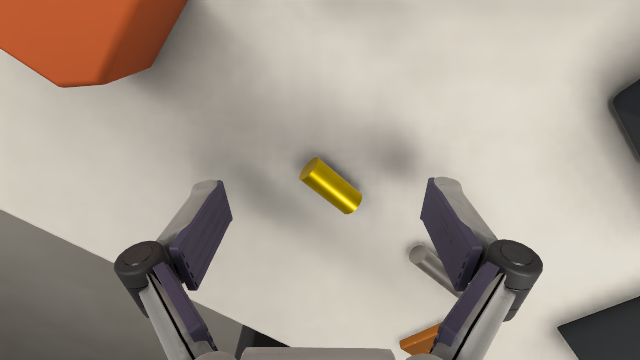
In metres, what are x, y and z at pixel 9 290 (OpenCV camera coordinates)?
(-1.894, 0.674, 1.671)

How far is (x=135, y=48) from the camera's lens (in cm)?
10.4

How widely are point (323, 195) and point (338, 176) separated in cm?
1.4

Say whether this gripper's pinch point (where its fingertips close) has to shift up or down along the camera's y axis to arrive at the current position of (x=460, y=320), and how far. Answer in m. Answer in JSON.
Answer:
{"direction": "down", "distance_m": 0.027}

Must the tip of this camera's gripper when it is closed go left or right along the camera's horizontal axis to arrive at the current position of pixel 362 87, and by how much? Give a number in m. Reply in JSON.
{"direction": "right", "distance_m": 0.019}

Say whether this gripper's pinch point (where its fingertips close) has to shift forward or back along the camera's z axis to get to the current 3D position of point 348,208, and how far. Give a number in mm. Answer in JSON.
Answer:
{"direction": "forward", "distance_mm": 20}

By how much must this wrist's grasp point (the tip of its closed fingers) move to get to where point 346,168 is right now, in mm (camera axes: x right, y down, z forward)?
(13, -16, 24)

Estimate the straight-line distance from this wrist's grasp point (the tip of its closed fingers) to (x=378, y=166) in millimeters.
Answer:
43

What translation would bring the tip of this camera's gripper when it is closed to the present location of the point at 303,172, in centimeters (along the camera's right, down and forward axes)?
(-1.2, -1.3, 1.8)

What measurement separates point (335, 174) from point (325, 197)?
0.56 inches

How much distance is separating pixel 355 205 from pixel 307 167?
0.035 meters

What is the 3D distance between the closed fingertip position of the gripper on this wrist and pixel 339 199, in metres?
0.019

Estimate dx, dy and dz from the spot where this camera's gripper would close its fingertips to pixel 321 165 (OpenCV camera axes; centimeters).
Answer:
(-0.2, -1.7, 1.1)

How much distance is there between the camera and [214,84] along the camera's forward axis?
136mm

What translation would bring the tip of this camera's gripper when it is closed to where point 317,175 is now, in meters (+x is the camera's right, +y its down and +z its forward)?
(-0.004, -0.011, 0.010)

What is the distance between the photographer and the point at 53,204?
0.593 ft

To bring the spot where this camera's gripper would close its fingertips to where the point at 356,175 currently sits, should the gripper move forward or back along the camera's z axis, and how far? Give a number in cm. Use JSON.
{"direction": "forward", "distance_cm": 2.7}

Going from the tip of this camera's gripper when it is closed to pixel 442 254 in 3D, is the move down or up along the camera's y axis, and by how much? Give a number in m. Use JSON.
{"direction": "down", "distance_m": 0.022}

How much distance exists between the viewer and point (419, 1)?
0.115 m

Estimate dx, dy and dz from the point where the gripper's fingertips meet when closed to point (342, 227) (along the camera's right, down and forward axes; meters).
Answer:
(0.013, 0.023, 0.050)
